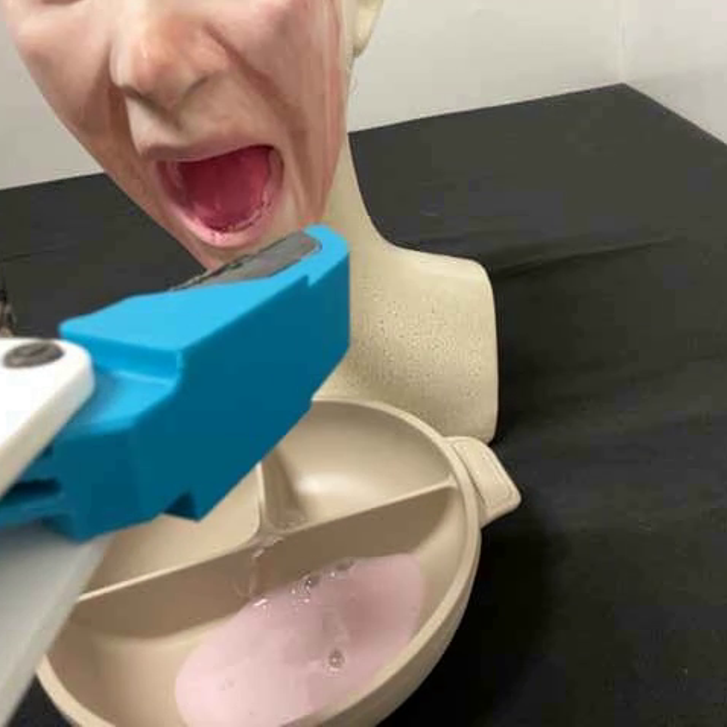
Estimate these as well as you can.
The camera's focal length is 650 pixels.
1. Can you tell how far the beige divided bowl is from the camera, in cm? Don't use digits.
Thirty-three centimetres
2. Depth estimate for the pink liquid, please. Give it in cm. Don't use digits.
Twenty-six centimetres
